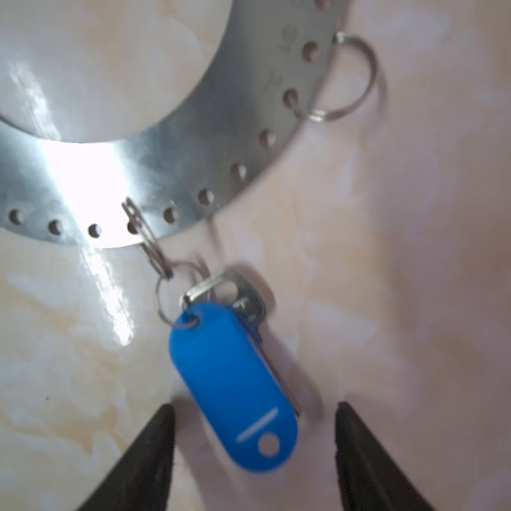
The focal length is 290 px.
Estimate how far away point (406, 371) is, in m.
0.098
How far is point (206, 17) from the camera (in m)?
0.078
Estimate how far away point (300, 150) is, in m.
0.085
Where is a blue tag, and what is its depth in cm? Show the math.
Pixel: (223, 369)
Opposite edges: (190, 307), (283, 462)
Apparent span = √((283 − 190)² + (462 − 307)²) = 181 px
Actual span ≈ 5.1 cm
Distance from the camera = focal length × actual span / apparent span = 290 × 5.1 / 181 = 8.2 cm
